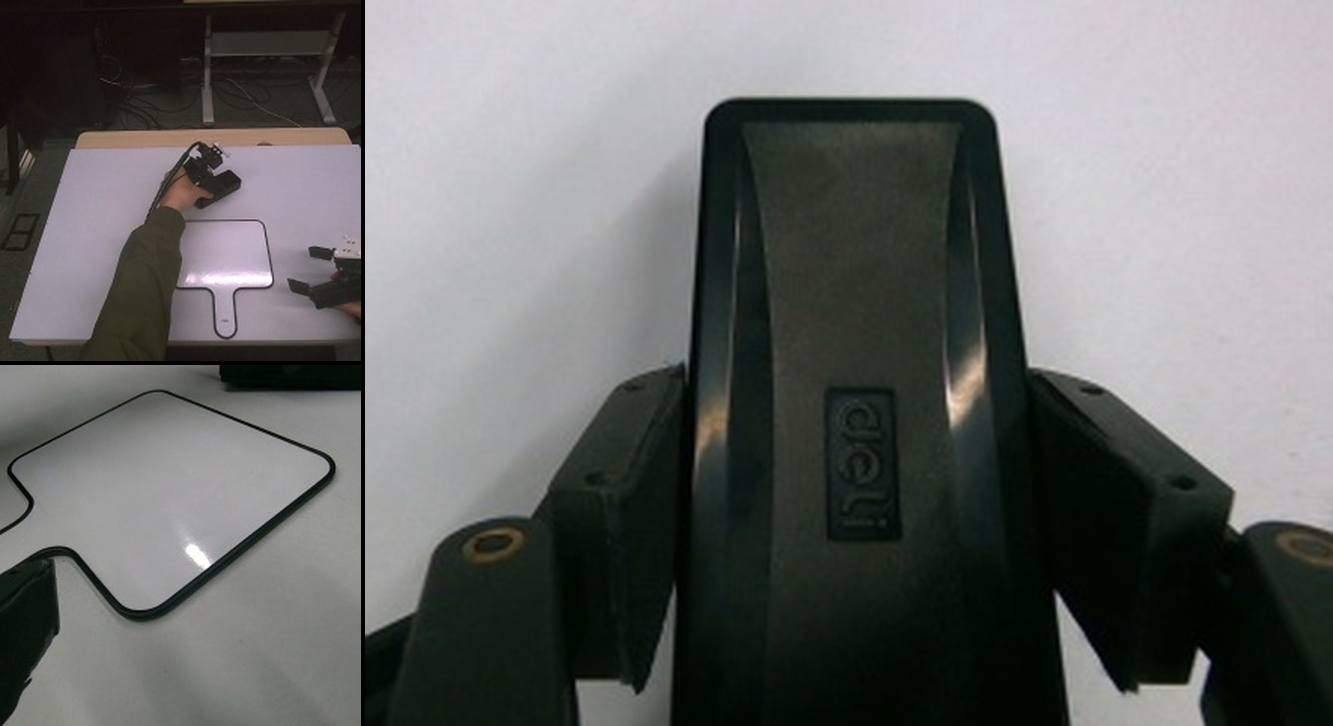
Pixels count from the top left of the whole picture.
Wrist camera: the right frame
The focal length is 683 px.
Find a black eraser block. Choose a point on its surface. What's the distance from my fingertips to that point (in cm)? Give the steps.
Where the fingertips would meet: pixel (857, 416), depth ≈ 11.2 cm
Black eraser block: pixel (853, 438), depth ≈ 8.3 cm
Ahead = object depth − fingertip depth = 8.3 − 11.2 = -2.9 cm
Right of the fingertips ≈ -0.3 cm
Down from the fingertips ≈ 0.1 cm
Total distance = √(ahead² + right² + down²) = √((-2.9)² + (-0.3)² + 0.1²) = 2.9 cm
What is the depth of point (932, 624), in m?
0.08
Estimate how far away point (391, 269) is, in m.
0.14
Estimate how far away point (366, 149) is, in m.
0.14
